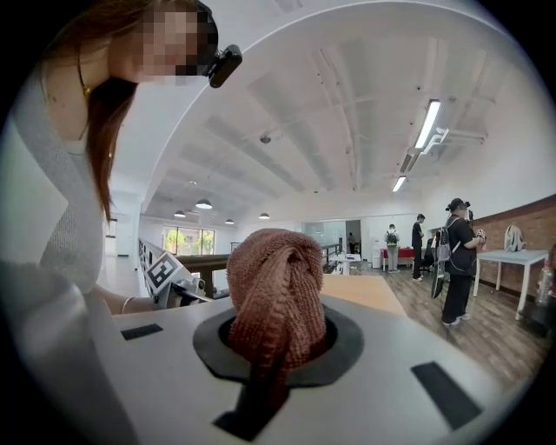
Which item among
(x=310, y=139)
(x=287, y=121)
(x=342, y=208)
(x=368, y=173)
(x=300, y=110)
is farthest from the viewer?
(x=342, y=208)

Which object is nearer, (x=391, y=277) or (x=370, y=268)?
(x=391, y=277)

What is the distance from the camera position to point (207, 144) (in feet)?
10.928

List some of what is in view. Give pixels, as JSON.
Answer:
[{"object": "white side table", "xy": [512, 256]}, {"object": "rust-brown knitted cloth", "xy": [276, 286]}]

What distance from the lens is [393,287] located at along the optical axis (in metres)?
2.536

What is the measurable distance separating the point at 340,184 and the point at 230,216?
648.5 centimetres

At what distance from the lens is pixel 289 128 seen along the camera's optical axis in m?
2.699

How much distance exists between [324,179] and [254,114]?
372.1 cm

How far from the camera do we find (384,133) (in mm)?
2192

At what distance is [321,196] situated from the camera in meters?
6.599

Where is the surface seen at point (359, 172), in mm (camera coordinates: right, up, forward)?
(2781, 1902, 4019)

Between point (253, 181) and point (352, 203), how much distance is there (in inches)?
186.29

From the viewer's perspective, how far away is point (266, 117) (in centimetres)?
252.7

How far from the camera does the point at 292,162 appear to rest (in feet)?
14.338

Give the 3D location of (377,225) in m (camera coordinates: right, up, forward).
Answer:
(4.254, 0.059, 4.982)

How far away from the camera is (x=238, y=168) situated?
15.370 feet

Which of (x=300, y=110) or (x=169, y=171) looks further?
(x=169, y=171)

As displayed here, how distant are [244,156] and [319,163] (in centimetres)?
252.2
